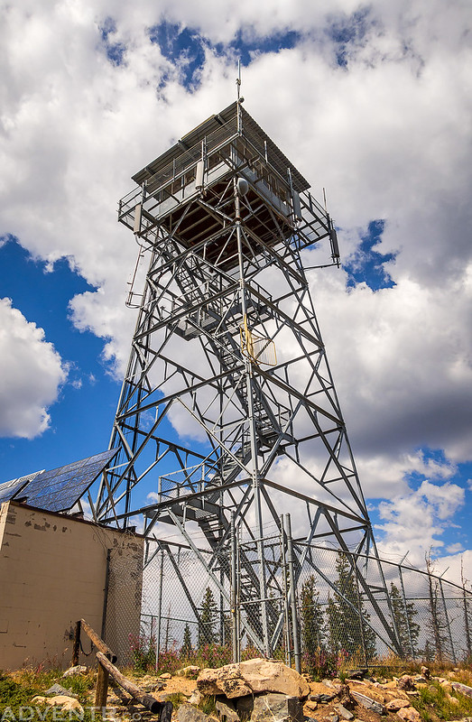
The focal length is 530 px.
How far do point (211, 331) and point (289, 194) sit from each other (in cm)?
654

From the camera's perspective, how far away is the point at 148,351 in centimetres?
2045

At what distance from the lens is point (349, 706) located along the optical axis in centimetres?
853

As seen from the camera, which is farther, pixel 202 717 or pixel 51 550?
pixel 51 550

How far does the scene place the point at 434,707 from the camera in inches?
362

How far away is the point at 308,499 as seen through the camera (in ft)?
51.2

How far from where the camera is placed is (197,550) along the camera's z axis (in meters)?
14.1

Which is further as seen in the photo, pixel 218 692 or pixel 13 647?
pixel 13 647

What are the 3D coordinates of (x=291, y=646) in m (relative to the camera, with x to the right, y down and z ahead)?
(0.98, 5.09, 9.52)

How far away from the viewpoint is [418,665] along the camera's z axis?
11.4 metres

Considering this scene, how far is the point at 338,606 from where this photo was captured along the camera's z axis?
39.7ft

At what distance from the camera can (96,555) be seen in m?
14.0

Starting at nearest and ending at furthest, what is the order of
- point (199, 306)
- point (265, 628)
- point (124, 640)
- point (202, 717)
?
point (202, 717), point (265, 628), point (124, 640), point (199, 306)

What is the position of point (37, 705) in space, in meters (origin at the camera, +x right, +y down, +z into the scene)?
(-2.85, 4.94, 7.67)

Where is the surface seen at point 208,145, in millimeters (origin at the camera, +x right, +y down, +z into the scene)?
(-1066, -8200, 20359)

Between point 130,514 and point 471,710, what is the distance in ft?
35.1

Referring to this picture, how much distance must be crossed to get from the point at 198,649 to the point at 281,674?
4026 millimetres

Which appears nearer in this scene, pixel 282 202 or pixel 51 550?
pixel 51 550

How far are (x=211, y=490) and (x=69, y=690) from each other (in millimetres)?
6652

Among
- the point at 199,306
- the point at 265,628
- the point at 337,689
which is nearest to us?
the point at 337,689

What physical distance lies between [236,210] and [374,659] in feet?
45.9

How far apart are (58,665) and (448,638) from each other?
31.2ft

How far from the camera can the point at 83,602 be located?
43.4ft
